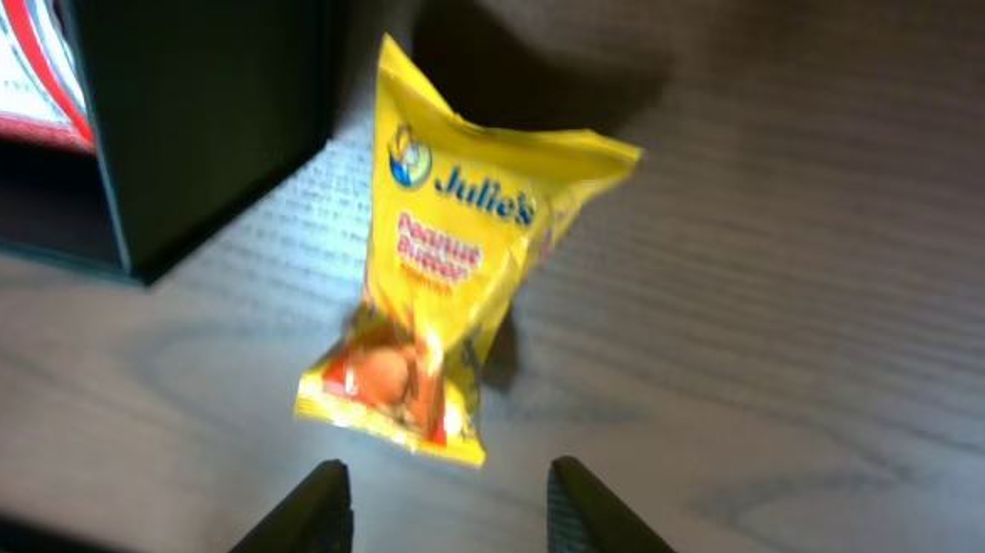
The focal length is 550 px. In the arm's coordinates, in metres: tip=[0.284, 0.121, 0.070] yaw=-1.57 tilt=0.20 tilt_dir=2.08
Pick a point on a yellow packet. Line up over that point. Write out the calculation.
Yellow packet: pixel (483, 190)
Spot straight below the gripper: (480, 331)
Gap right in the picture ≈ -0.001 m
Gap up in the picture ≈ 0.037 m
Picture right, in the arm's axes = (cos(yaw), sin(yaw)) = (cos(-1.57), sin(-1.57)) = (0.001, -1.000)
Picture up, in the arm's axes = (-sin(yaw), cos(yaw)) = (1.000, 0.001)
Move = gap right × picture right + gap up × picture up = -0.001 × (0.001, -1.000) + 0.037 × (1.000, 0.001) = (0.037, 0.001) m
Goal = tip + move = (0.284, 0.121) + (0.037, 0.001) = (0.321, 0.122) m
Length of the move = √(0.037² + 0.001²) = 0.037 m
Lined up before moving (within 0.02 m)? 0.037 ≥ 0.02, so no
